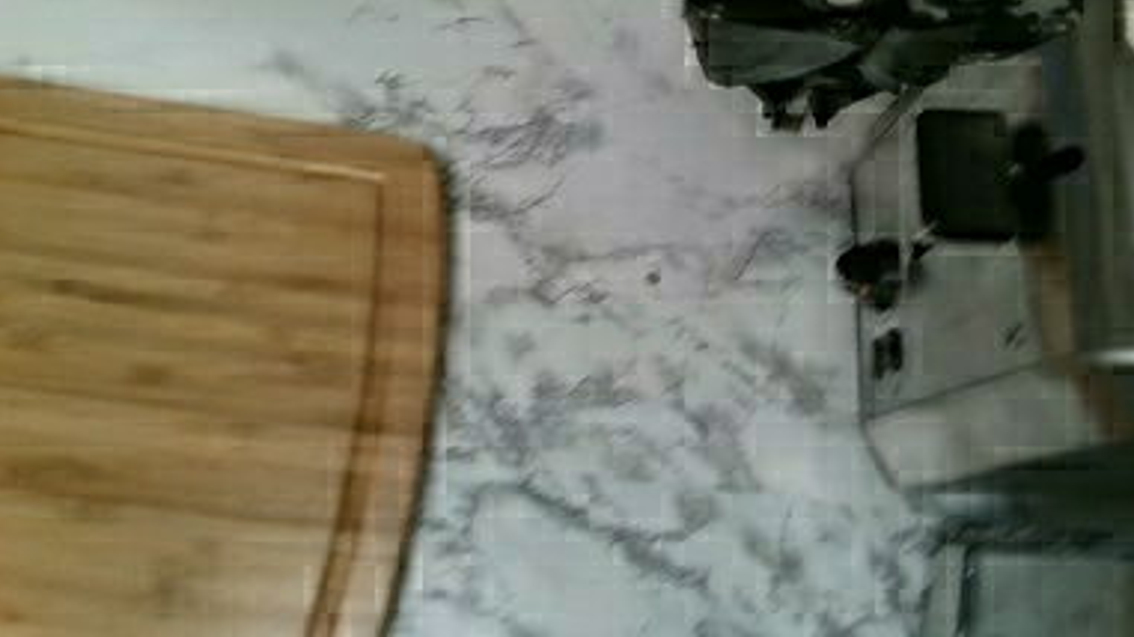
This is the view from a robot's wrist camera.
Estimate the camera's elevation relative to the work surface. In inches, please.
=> 15.3 inches
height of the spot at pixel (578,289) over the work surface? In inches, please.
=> 0.0 inches
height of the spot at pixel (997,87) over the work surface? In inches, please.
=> 5.7 inches
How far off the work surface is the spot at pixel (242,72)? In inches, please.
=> 0.0 inches
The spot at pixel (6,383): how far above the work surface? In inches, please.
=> 0.8 inches
